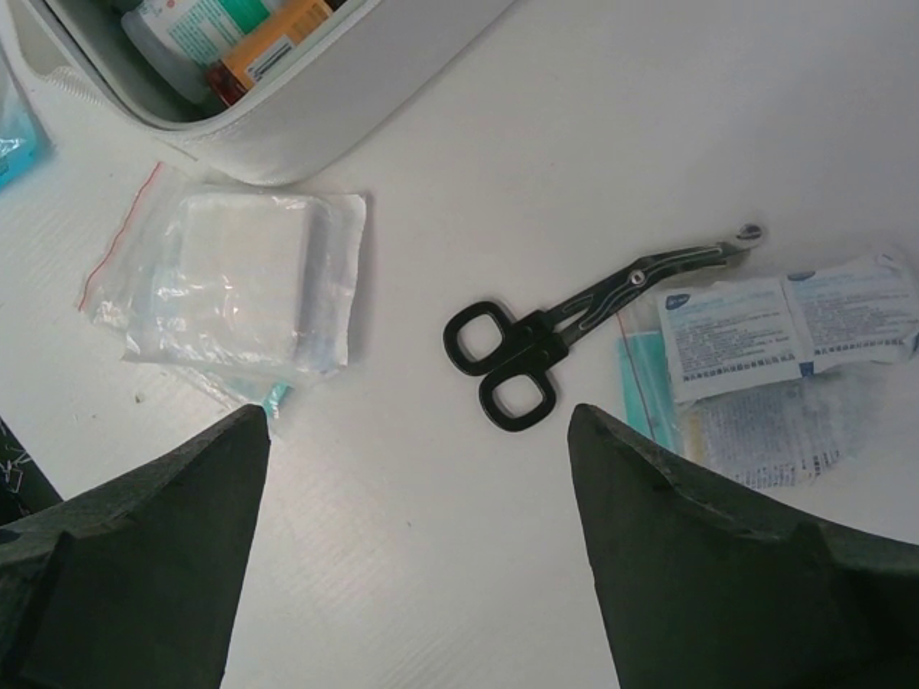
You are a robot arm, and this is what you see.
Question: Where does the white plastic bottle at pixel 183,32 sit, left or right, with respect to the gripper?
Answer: Left

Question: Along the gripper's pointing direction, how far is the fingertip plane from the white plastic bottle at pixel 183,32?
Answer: 19.0 cm

